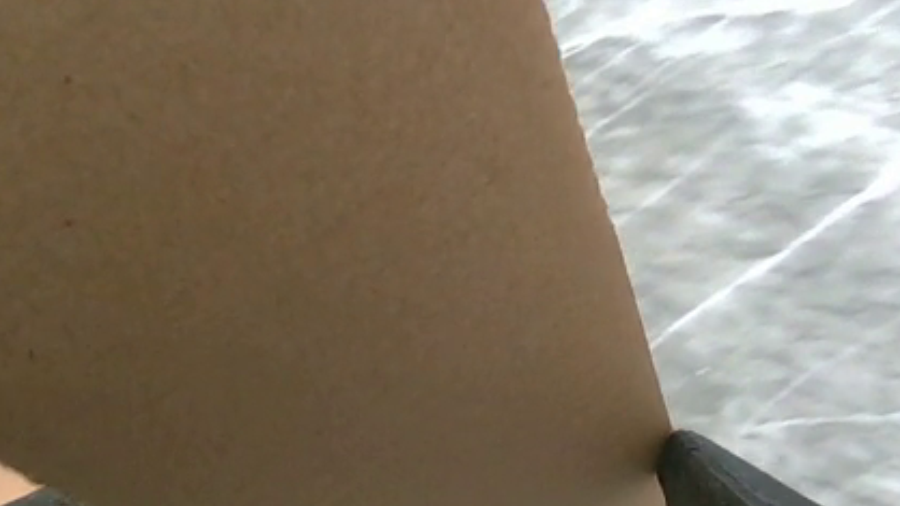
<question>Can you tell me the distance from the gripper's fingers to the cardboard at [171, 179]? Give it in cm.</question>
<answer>8.9 cm</answer>
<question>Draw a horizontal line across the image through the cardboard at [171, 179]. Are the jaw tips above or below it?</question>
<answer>below</answer>
